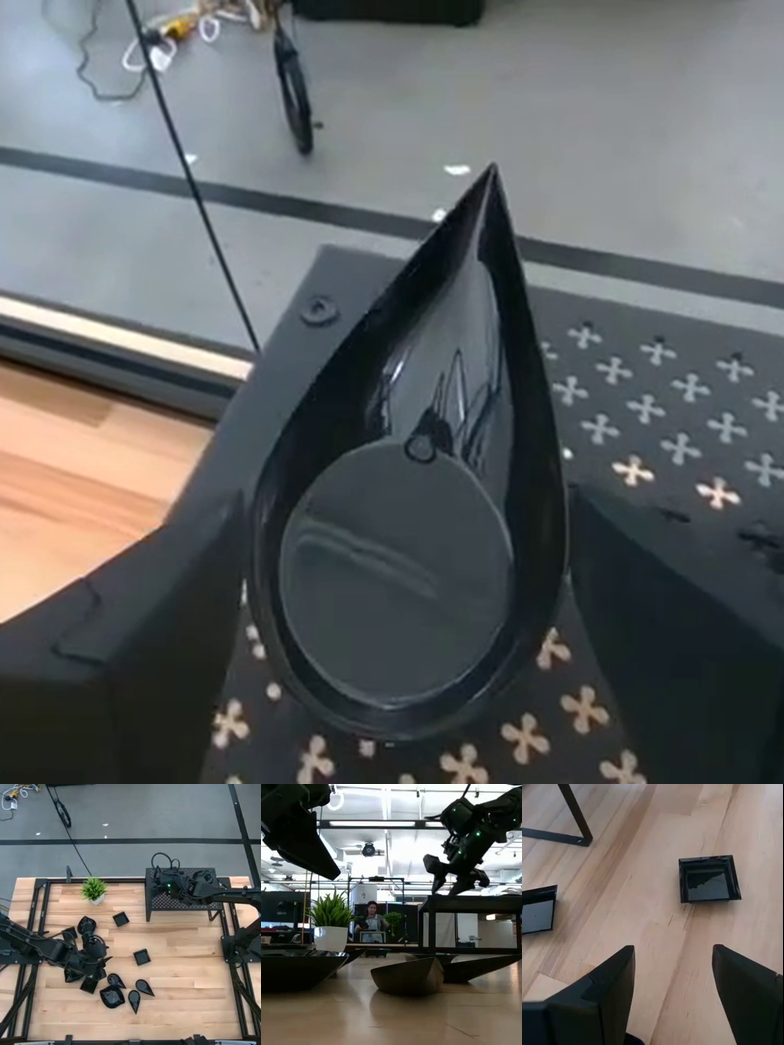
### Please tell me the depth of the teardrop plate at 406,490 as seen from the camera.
I'd estimate 10.8 cm.

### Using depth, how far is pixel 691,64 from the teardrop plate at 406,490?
Around 220.6 cm, point to point.

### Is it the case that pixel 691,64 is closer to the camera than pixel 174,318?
Nope.

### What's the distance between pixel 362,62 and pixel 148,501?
Approximately 207.6 cm.

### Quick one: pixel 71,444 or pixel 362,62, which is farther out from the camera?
That's pixel 362,62.

